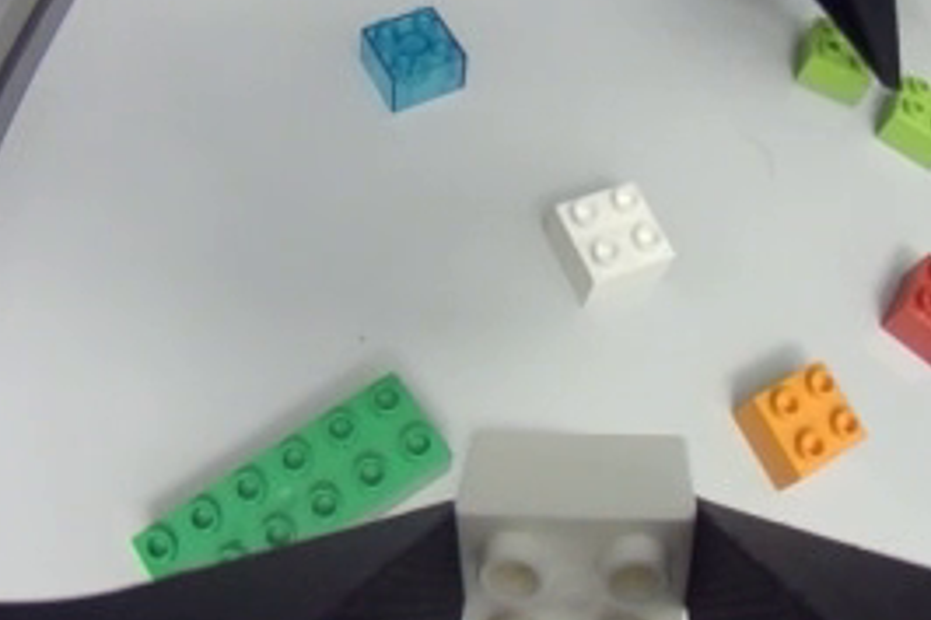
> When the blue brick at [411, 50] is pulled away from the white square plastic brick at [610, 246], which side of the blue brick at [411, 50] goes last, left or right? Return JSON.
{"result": "right"}
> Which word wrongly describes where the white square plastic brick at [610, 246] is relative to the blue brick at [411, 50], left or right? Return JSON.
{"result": "left"}
